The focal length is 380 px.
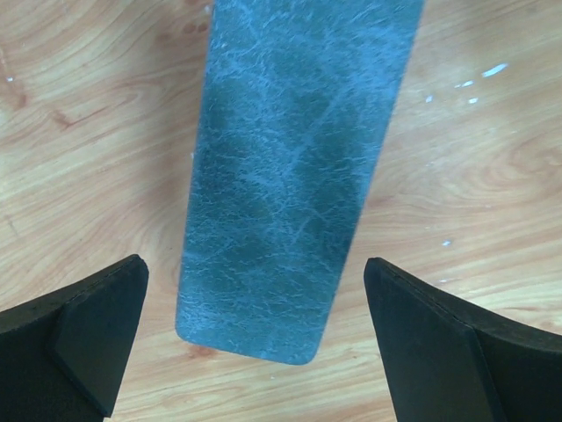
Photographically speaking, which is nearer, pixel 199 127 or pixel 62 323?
pixel 62 323

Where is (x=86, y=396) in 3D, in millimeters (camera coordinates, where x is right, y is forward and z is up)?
(-51, 95, -48)

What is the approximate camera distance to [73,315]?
0.087m

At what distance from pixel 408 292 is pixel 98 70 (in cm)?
14.9

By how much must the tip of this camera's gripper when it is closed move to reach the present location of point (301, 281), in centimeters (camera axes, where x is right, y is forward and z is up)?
(1.8, 0.6, -0.9)

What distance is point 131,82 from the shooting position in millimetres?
159

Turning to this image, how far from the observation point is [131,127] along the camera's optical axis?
16.6 centimetres

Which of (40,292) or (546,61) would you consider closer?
(546,61)

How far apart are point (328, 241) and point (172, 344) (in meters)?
0.122

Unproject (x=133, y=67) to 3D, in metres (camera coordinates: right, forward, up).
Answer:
(-0.063, 0.157, 0.061)

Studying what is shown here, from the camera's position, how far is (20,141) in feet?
0.552

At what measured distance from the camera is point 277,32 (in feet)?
0.396

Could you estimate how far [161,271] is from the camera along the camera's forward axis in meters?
0.195

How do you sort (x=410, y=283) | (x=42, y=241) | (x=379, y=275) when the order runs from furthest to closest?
(x=42, y=241)
(x=379, y=275)
(x=410, y=283)

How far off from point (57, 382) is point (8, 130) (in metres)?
0.137

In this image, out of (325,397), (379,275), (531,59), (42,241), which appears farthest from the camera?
(325,397)

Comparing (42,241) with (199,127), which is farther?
(42,241)

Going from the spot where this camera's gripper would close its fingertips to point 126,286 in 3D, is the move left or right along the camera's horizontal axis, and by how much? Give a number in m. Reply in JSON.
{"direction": "left", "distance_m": 0.041}

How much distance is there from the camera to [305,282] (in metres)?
0.155

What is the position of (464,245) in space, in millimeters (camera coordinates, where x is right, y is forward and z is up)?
(89, 189, -17)

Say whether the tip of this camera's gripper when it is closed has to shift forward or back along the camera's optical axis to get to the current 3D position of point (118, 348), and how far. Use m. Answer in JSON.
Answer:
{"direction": "back", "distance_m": 0.033}

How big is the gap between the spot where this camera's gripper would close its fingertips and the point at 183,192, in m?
0.055

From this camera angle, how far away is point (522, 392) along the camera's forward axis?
0.064m

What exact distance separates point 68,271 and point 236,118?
134 mm

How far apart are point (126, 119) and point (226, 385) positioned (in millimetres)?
162

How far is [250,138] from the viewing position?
0.438 feet

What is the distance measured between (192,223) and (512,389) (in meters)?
0.112
